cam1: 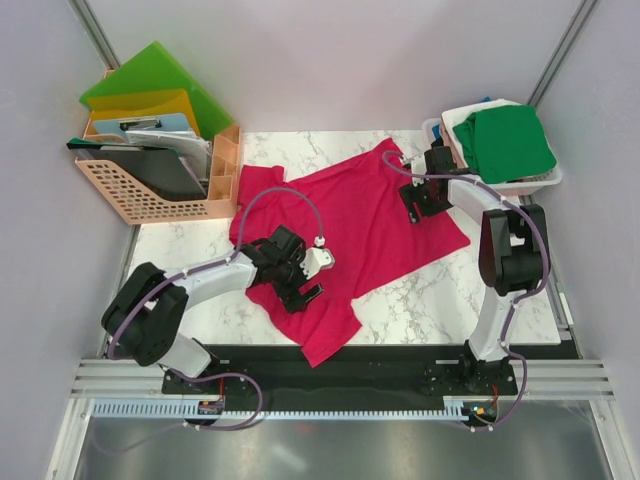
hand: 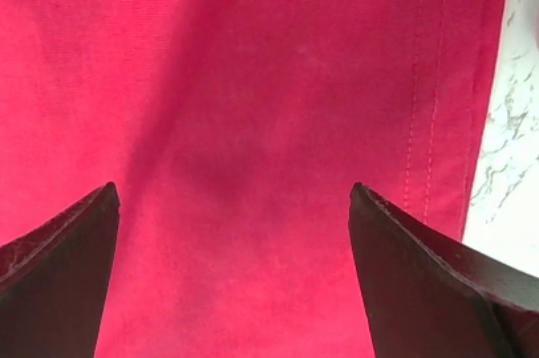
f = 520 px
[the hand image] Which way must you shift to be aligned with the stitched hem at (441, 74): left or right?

Right

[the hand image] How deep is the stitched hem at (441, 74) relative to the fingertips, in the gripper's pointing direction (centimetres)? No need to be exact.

4cm

